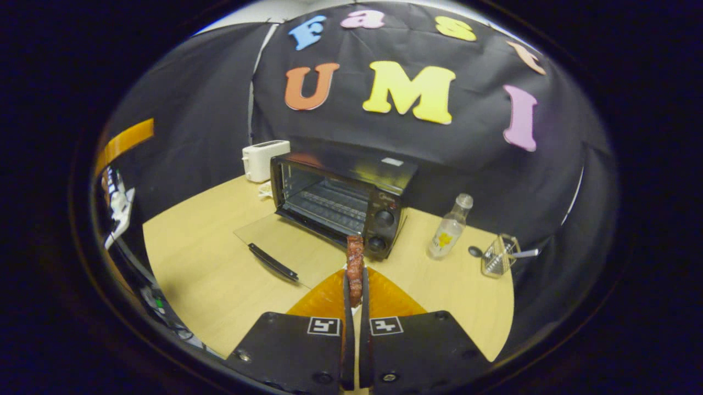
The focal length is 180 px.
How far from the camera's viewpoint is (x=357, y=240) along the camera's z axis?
0.502 feet

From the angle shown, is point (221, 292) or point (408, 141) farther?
point (408, 141)

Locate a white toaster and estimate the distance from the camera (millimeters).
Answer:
[263,159], 665 millimeters

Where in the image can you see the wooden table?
[208, 274]

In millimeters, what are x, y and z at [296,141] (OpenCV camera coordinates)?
(-290, -344, 822)

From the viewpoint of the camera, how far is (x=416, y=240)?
1.605ft

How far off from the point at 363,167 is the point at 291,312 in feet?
1.22

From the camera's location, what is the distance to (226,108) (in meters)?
0.61

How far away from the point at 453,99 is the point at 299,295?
82.5 cm

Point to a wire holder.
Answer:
(500, 255)

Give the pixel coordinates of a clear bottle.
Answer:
(450,227)

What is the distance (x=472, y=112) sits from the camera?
1.527 ft

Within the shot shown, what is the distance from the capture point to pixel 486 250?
38.7 cm

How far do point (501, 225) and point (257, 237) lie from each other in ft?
2.99

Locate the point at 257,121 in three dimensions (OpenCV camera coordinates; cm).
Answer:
(-59.6, -56.3, 87.6)

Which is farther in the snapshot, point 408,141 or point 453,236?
point 408,141

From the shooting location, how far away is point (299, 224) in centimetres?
46.0

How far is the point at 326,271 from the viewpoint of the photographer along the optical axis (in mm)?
347

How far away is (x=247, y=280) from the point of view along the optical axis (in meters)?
0.29

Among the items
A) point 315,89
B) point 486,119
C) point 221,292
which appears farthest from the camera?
point 315,89

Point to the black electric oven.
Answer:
(340, 197)

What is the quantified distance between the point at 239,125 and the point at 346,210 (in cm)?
81.5
